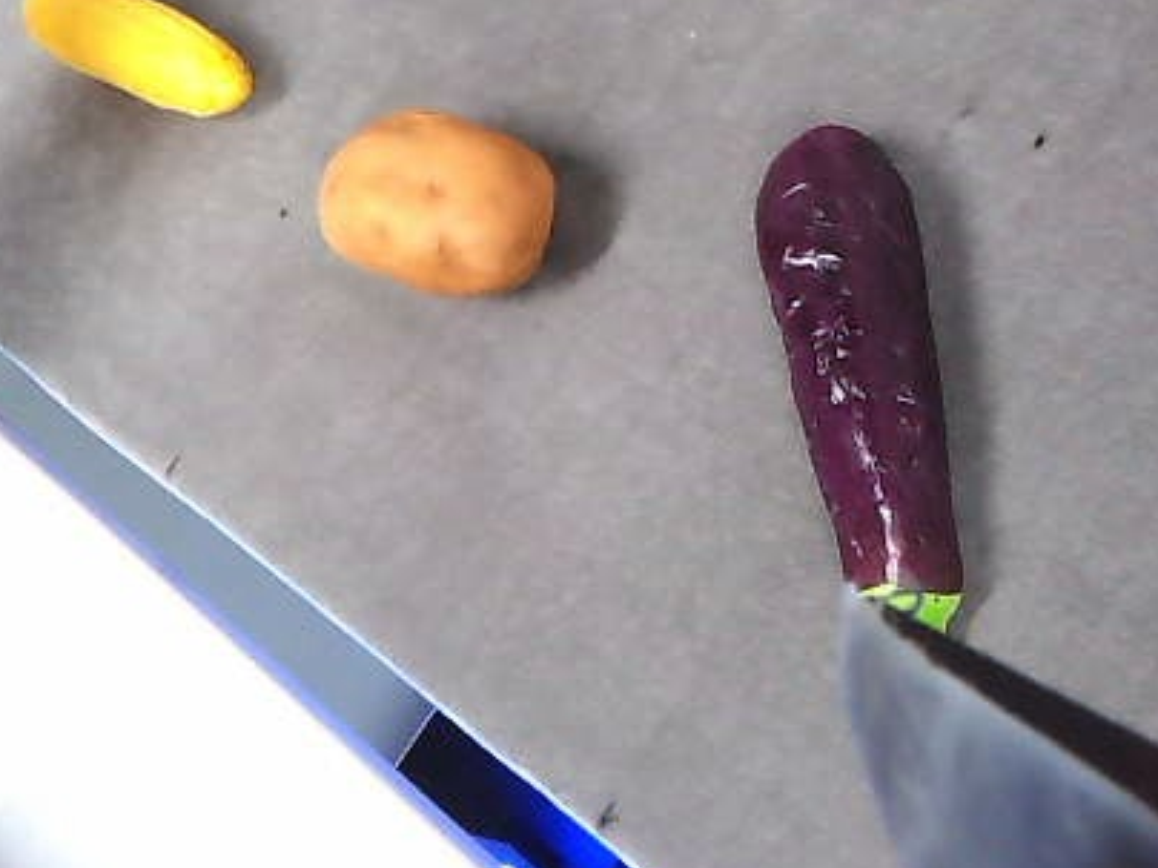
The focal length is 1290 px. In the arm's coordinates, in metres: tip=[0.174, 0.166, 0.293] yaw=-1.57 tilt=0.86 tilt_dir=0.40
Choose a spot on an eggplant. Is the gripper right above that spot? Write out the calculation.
Eggplant: pixel (835, 210)
Going straight down, the gripper lands at: (809, 823)
Offset right in the image ≈ 0.033 m
Offset up in the image ≈ 0.168 m
Image right, in the arm's axes = (cos(yaw), sin(yaw)) = (cos(-1.57), sin(-1.57)) = (0.001, -1.000)
Image up, in the arm's axes = (-sin(yaw), cos(yaw)) = (1.000, 0.001)
Move = offset right × image right + offset up × image up = 0.033 × (0.001, -1.000) + 0.168 × (1.000, 0.001) = (0.168, -0.033) m
New position = tip + move = (0.174, 0.166) + (0.168, -0.033) = (0.342, 0.133) m
Distance to move = √(0.168² + (-0.033)²) = 0.171 m
Lined up (within 0.02 m)? 0.171 ≥ 0.02, so no
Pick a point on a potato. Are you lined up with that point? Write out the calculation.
Potato: pixel (434, 201)
Going straight down, the gripper lands at: (809, 823)
Offset right in the image ≈ -0.092 m
Offset up in the image ≈ 0.195 m
Image right, in the arm's axes = (cos(yaw), sin(yaw)) = (cos(-1.57), sin(-1.57)) = (0.001, -1.000)
Image up, in the arm's axes = (-sin(yaw), cos(yaw)) = (1.000, 0.001)
Move = offset right × image right + offset up × image up = -0.092 × (0.001, -1.000) + 0.195 × (1.000, 0.001) = (0.195, 0.092) m
New position = tip + move = (0.174, 0.166) + (0.195, 0.092) = (0.369, 0.258) m
Distance to move = √(0.195² + 0.092²) = 0.216 m
Lined up (within 0.02 m)? 0.216 ≥ 0.02, so no
